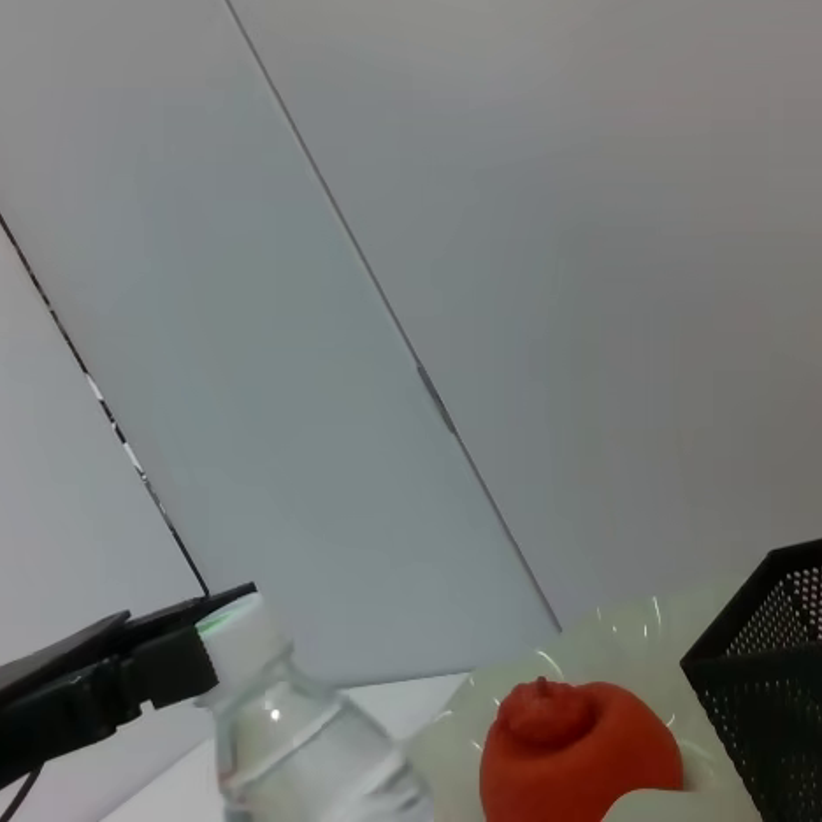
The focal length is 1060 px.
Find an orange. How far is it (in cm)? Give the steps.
Position in the image: (580, 756)
Opposite edges: (483, 749), (678, 749)
Size in the image = 678 - 483 = 195 px
True size: about 8.2 cm
Depth = focal length * true size / size in the image = 1060 * 8.2 / 195 = 44.6 cm
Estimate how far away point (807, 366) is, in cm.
48.9
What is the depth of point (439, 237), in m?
0.610
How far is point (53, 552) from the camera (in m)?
0.905
